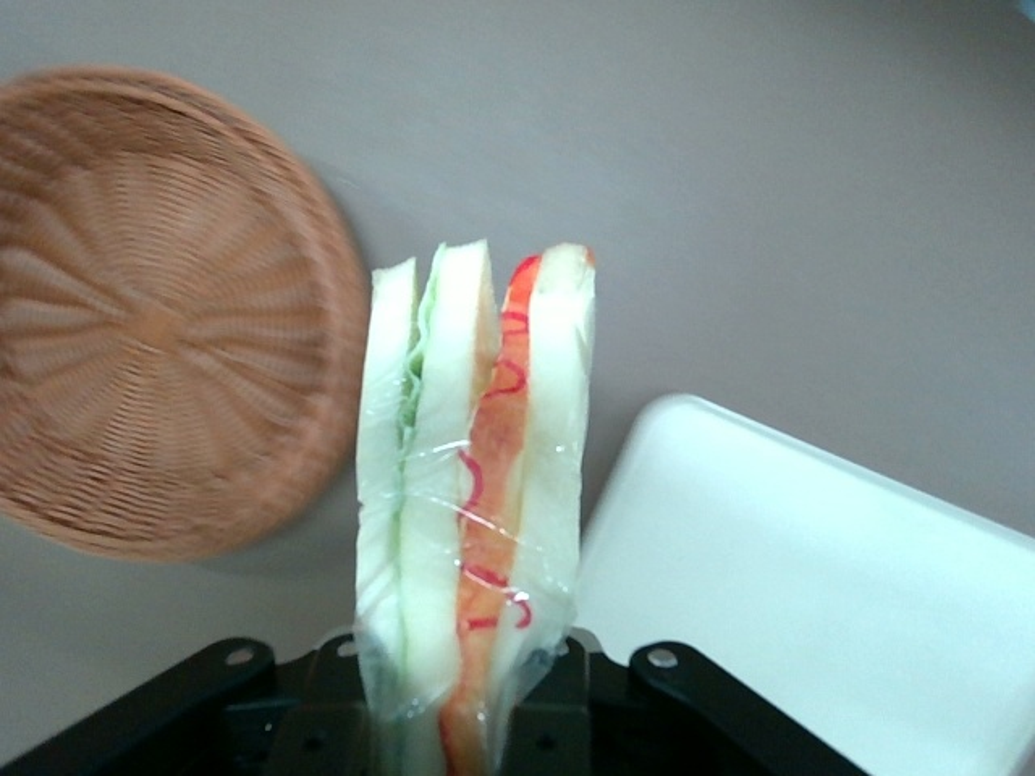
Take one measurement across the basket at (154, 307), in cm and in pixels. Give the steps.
Physical size ~ 28.1 cm
Edge pixels: (184, 83), (184, 558)
Size in pixels = 558 - 83 = 475 px
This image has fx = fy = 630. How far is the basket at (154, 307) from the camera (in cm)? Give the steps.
Distance from the camera = focal length * physical size / size in pixels = 630 * 28.1 / 475 = 37.3 cm
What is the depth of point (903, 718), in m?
0.478
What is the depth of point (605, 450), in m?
0.443
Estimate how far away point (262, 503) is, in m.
0.394
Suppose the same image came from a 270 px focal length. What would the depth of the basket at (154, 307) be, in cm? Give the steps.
Distance from the camera = focal length * physical size / size in pixels = 270 * 28.1 / 475 = 16.0 cm
